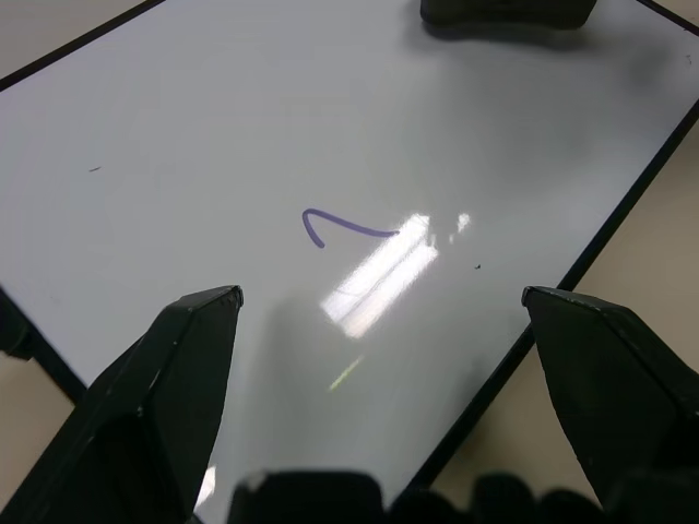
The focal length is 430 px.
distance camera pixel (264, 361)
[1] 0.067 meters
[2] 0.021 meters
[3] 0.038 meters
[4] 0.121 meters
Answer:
[4]
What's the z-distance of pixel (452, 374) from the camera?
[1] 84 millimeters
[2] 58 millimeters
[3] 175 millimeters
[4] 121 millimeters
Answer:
[4]
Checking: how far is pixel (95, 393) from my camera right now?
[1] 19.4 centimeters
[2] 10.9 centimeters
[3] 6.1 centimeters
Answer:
[3]
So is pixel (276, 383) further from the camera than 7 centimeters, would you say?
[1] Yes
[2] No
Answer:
[1]
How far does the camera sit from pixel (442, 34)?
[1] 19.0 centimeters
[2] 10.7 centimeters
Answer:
[1]
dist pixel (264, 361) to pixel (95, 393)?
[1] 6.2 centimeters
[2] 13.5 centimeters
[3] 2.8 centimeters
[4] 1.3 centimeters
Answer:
[1]
